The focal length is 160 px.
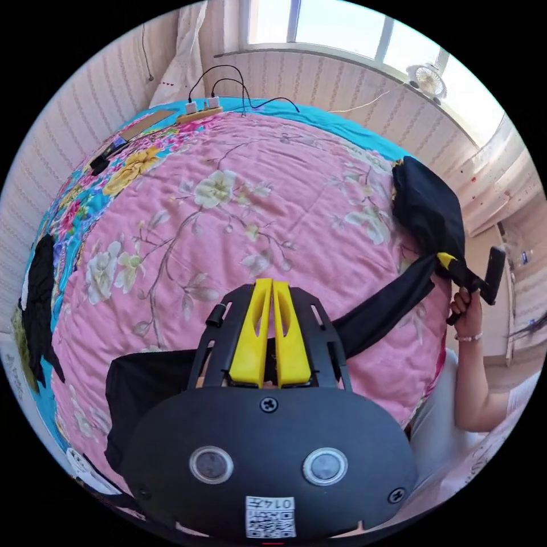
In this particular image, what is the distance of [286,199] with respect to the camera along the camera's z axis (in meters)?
0.30

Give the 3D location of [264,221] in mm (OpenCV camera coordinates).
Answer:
(-21, -106, 283)

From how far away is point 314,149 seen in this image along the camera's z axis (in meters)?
0.36

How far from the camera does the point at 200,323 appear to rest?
0.22 m

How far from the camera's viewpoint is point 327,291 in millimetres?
250

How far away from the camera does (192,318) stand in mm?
223

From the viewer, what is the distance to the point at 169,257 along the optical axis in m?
0.24

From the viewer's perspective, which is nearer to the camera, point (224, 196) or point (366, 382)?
point (366, 382)

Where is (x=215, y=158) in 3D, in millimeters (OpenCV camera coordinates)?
(-151, -302, 316)

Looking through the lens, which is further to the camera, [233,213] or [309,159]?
[309,159]

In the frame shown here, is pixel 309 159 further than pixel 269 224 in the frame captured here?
Yes

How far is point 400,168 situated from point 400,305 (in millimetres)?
397

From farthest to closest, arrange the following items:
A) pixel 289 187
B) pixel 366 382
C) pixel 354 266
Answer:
pixel 289 187 > pixel 354 266 > pixel 366 382

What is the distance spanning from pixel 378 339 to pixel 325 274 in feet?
0.47

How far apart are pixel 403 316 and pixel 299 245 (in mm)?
238

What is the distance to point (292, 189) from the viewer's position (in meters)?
0.31

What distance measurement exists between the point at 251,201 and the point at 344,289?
23.7 centimetres

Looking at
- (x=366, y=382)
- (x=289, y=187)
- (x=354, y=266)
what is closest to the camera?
(x=366, y=382)

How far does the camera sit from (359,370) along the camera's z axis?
7.96 inches

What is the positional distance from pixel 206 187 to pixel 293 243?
220mm

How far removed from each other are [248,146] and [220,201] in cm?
21.9

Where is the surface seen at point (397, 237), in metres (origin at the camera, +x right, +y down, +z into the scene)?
(0.276, -0.096, 0.294)

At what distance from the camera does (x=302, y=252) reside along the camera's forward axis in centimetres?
26.9
